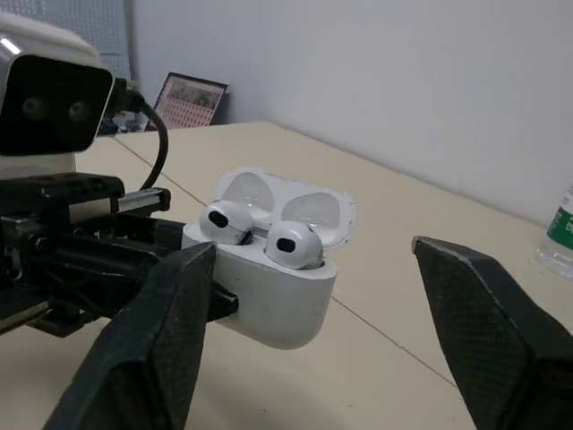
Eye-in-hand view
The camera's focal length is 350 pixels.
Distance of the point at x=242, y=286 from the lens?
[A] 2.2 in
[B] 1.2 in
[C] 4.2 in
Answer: C
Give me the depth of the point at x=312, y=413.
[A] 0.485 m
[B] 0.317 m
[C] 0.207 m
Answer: C
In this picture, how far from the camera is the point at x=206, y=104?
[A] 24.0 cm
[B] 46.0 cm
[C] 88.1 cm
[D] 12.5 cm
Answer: C
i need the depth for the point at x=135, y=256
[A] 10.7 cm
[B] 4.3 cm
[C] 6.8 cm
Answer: A
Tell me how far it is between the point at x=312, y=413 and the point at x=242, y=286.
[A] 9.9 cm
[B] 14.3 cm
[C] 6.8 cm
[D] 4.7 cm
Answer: B
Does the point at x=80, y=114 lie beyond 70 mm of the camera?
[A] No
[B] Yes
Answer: B
